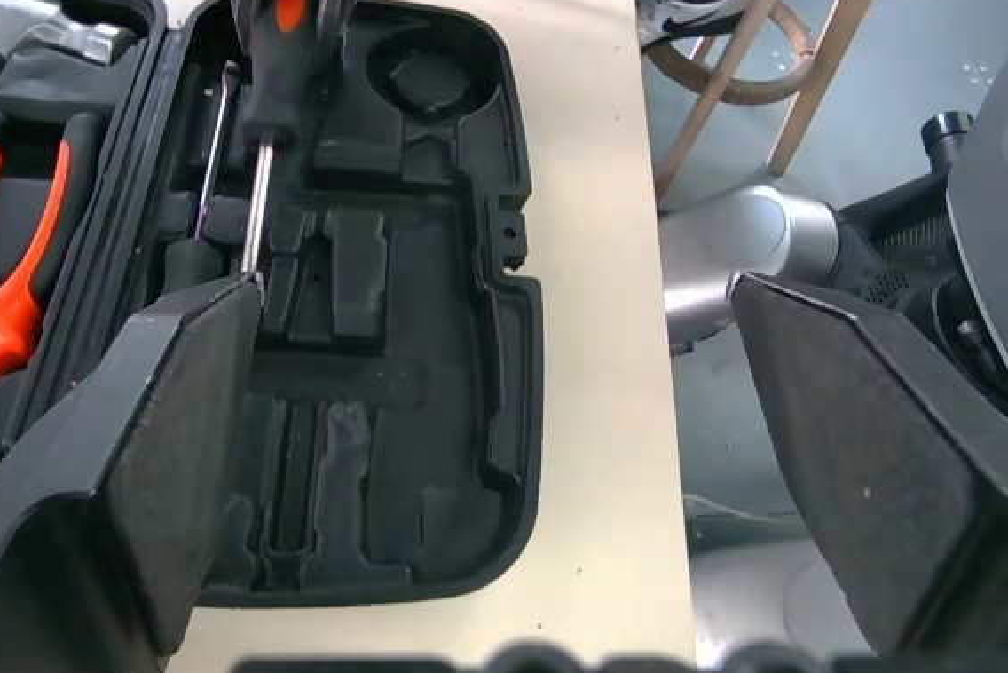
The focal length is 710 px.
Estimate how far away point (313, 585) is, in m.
0.18
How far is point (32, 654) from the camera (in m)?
0.06
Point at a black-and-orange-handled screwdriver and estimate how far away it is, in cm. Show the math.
Position in the image: (286, 41)
Edges: (238, 113), (301, 123)
Apparent size = sqrt((301 - 238)^2 + (123 - 113)^2) = 64 px
Actual size ≈ 2.1 cm
Distance = focal length * actual size / apparent size = 710 * 2.1 / 64 = 23.3 cm
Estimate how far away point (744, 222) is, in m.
0.46
